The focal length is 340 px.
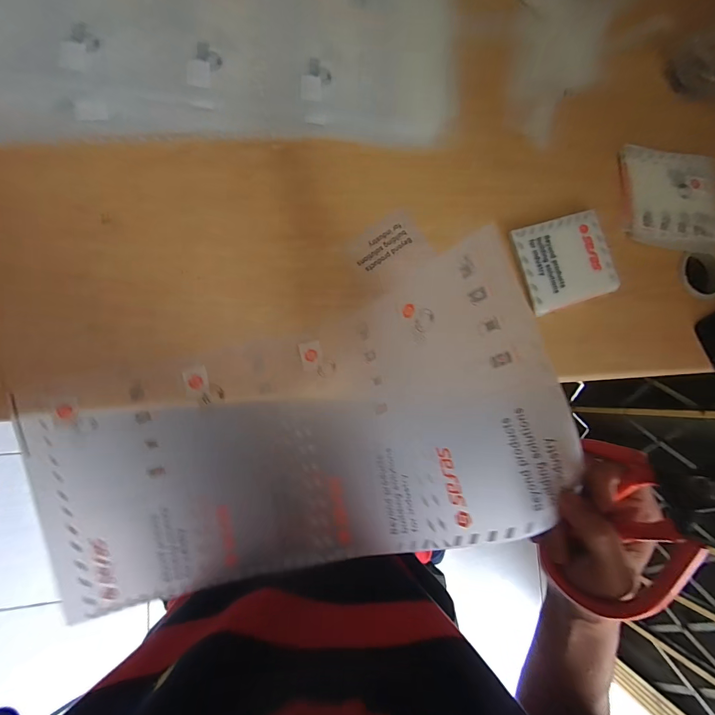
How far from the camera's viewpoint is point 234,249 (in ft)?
1.142

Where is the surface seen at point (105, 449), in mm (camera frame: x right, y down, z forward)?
(-226, 84, 309)

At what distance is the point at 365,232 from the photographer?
0.369 m

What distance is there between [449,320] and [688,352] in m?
0.359

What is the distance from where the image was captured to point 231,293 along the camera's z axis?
0.342 m

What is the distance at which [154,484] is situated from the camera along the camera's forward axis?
0.314 m

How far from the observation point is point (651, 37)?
0.422 metres

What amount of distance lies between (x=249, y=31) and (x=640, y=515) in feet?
1.801

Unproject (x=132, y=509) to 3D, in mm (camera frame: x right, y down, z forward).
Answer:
(-203, 139, 309)

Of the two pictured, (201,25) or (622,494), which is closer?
(622,494)

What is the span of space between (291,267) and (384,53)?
258mm

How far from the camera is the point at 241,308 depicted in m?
0.342

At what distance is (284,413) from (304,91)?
332mm

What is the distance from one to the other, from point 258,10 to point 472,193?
0.965ft

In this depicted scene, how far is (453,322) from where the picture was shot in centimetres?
26.2

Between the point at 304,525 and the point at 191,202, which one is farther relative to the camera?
the point at 191,202

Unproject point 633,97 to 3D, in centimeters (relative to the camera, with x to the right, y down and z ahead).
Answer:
(35.1, -32.9, 44.4)

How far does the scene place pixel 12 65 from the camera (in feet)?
1.078

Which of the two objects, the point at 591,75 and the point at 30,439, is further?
the point at 591,75

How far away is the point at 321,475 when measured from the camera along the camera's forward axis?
1.022ft

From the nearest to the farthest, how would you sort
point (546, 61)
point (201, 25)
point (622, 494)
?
point (622, 494) < point (201, 25) < point (546, 61)

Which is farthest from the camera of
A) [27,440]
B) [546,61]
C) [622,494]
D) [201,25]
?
[546,61]

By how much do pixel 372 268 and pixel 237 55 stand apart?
10.01 inches
